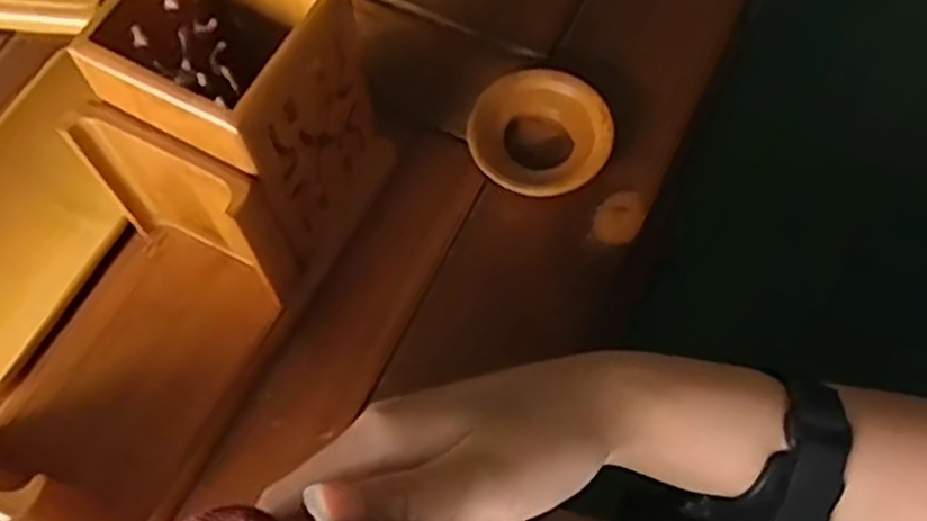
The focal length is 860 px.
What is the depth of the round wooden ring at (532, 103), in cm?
36.1
